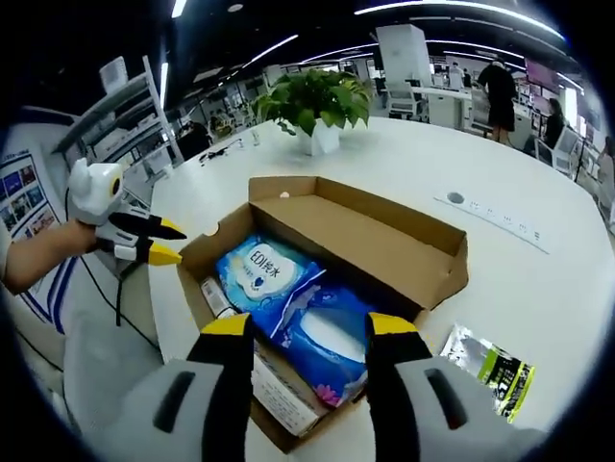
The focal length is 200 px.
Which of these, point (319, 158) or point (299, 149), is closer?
point (319, 158)

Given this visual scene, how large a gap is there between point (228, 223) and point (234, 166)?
1.934 ft

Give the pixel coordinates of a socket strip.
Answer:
[495,219]

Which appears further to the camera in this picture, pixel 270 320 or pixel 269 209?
pixel 269 209

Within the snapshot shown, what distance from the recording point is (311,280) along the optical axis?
21.2 cm

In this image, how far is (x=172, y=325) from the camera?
0.856 ft

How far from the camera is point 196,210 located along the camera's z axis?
56.9 centimetres

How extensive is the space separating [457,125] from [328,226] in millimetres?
3242

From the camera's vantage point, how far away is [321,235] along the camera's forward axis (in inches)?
9.20

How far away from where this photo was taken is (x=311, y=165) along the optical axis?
0.596 metres

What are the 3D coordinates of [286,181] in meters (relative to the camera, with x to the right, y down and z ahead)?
(-0.039, -0.084, 0.362)

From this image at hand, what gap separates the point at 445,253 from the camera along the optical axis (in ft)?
0.772

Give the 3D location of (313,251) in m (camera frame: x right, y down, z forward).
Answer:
(0.006, 0.027, 0.228)

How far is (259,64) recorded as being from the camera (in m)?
4.898

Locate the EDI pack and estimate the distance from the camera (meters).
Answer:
(261,269), 0.265 meters

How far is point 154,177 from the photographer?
1.634 metres

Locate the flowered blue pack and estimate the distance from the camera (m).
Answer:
(322, 333), 0.173 m

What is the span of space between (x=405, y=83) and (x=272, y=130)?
2495 mm

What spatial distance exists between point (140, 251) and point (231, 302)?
0.142 metres
